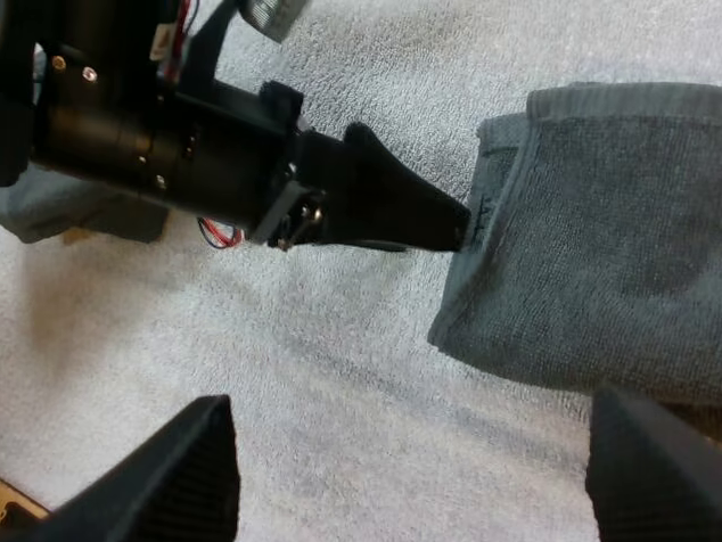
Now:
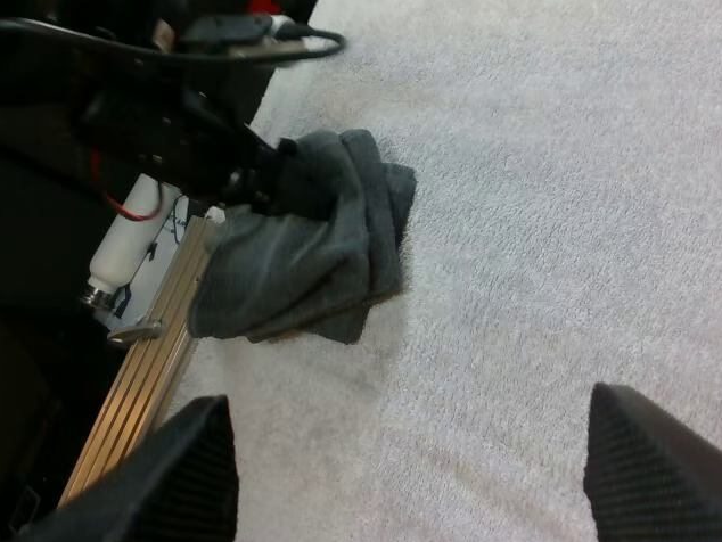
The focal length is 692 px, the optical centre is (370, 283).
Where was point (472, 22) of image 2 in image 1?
out of view
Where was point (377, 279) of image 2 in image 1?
hidden
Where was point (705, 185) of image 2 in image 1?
[510, 48]
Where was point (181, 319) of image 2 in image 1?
out of view
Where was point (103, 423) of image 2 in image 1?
out of view
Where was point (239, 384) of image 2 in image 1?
[32, 299]
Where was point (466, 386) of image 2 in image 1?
[282, 279]
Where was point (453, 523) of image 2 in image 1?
[276, 419]
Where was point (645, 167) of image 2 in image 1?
[451, 32]
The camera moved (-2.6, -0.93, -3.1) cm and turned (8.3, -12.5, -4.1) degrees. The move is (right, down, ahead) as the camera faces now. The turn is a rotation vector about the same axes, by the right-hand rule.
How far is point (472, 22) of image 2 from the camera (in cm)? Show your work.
Match in image 1: out of view, so can't triangulate
Estimated depth ≈ 58.1 cm
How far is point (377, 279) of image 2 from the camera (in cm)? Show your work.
Match in image 1: hidden, so can't triangulate
Estimated depth ≈ 51.1 cm
